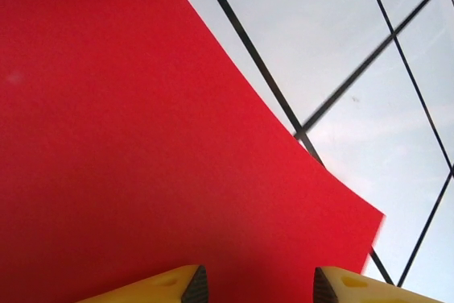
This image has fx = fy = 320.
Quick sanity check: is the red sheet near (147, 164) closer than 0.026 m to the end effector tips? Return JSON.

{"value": false}

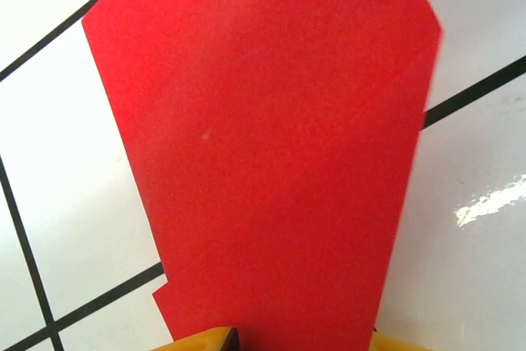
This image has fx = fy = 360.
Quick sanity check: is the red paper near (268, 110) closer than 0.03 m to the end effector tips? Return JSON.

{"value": false}

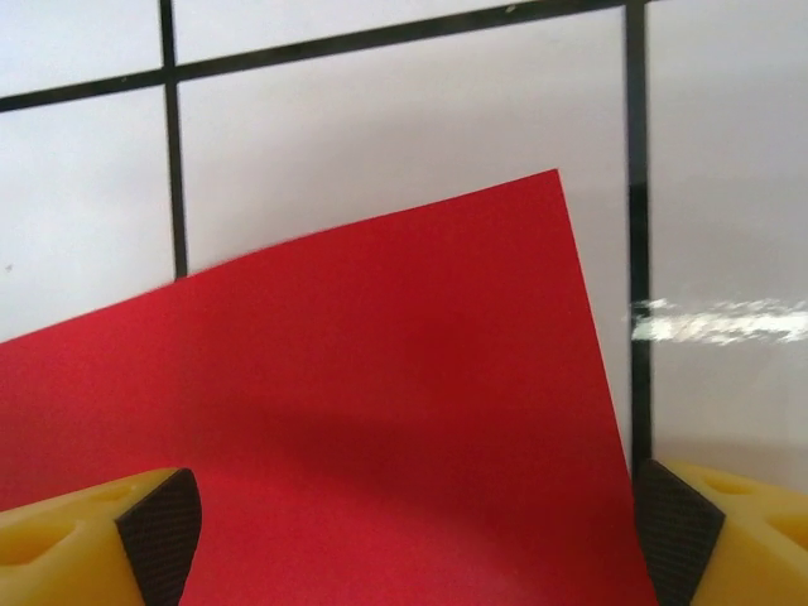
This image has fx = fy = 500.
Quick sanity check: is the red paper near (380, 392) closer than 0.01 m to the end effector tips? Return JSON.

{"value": false}

